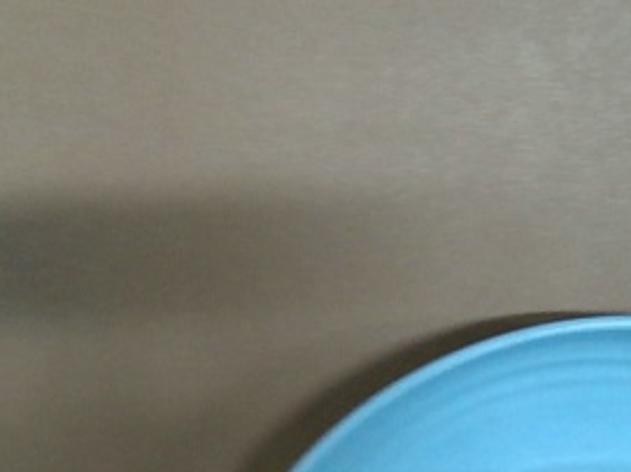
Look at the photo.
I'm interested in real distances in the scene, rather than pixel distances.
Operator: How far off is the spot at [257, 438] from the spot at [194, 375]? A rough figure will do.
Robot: 22 mm
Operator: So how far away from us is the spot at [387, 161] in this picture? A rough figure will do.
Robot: 221 mm
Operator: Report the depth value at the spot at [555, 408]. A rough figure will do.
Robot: 217 mm
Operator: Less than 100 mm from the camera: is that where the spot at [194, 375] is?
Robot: Nope
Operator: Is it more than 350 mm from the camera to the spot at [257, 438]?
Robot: Nope
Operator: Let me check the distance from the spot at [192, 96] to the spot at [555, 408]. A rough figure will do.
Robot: 117 mm
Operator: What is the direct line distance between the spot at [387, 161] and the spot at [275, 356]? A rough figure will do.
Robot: 56 mm
